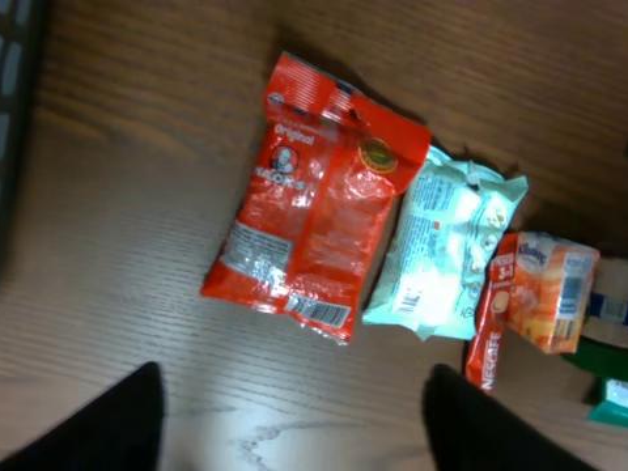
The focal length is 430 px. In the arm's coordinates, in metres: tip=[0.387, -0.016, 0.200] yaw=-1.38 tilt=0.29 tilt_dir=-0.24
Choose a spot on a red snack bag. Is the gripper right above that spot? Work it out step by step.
Red snack bag: pixel (344, 151)
Spot straight below the gripper: (254, 235)
Gap right in the image ≈ 0.055 m
Gap up in the image ≈ 0.053 m
Image right, in the arm's axes = (cos(yaw), sin(yaw)) = (cos(-1.38), sin(-1.38)) = (0.190, -0.982)
Image up, in the arm's axes = (-sin(yaw), cos(yaw)) = (0.982, 0.190)
Move = gap right × image right + gap up × image up = 0.055 × (0.190, -0.982) + 0.053 × (0.982, 0.190) = (0.062, -0.044) m
Goal = tip + move = (0.387, -0.016) + (0.062, -0.044) = (0.449, -0.060) m
Distance to move = √(0.062² + (-0.044)²) = 0.076 m
Lined up (within 0.02 m)? 0.076 ≥ 0.02, so no
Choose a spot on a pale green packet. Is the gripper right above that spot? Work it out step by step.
Pale green packet: pixel (461, 198)
Spot straight below the gripper: (254, 235)
Gap right in the image ≈ 0.138 m
Gap up in the image ≈ 0.022 m
Image right, in the arm's axes = (cos(yaw), sin(yaw)) = (cos(-1.38), sin(-1.38)) = (0.190, -0.982)
Image up, in the arm's axes = (-sin(yaw), cos(yaw)) = (0.982, 0.190)
Move = gap right × image right + gap up × image up = 0.138 × (0.190, -0.982) + 0.022 × (0.982, 0.190) = (0.048, -0.131) m
Goal = tip + move = (0.387, -0.016) + (0.048, -0.131) = (0.435, -0.147) m
Distance to move = √(0.048² + (-0.131)²) = 0.140 m
Lined up (within 0.02 m)? 0.140 ≥ 0.02, so no
